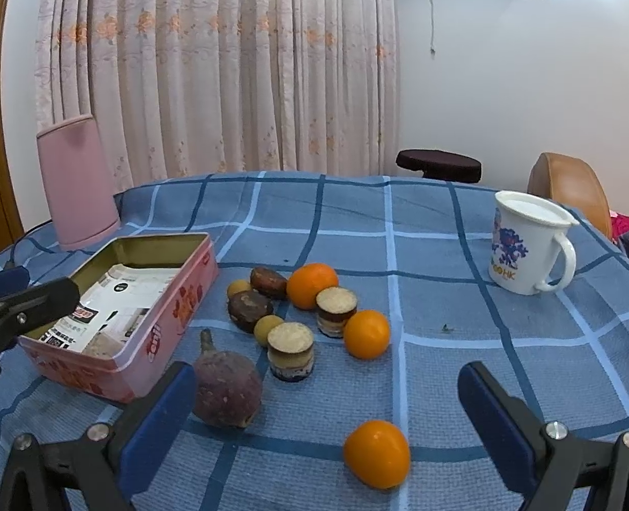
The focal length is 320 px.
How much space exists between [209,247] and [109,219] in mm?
307

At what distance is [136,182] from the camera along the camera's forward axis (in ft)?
3.547

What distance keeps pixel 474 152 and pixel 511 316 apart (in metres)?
2.364

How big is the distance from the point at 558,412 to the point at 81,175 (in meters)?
0.675

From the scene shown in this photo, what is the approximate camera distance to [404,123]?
2.398 m

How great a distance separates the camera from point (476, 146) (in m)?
2.143

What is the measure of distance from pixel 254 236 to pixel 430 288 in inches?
9.54

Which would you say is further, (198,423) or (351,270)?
(351,270)

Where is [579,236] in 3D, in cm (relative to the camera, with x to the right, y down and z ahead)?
(35.6, -3.4, 31.3)

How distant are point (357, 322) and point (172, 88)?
4.170 feet

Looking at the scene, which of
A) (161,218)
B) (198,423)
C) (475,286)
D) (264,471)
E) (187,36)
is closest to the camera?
(264,471)

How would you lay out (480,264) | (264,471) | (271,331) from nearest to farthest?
(264,471), (271,331), (480,264)

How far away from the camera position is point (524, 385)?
7.22 inches

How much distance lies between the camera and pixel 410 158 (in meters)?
1.973

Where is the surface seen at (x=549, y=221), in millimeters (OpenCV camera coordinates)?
(228, -37, 242)

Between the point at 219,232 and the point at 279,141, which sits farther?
the point at 279,141

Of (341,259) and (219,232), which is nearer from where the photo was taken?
(341,259)

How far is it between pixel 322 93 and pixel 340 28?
51.9 centimetres

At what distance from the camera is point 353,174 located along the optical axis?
2.218 meters

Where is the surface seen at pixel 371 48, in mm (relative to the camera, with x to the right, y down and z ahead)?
(396, -1520, 1911)

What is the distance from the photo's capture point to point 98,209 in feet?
1.492

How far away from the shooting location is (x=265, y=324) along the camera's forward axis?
0.238 metres

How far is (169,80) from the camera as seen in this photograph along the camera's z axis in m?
1.037
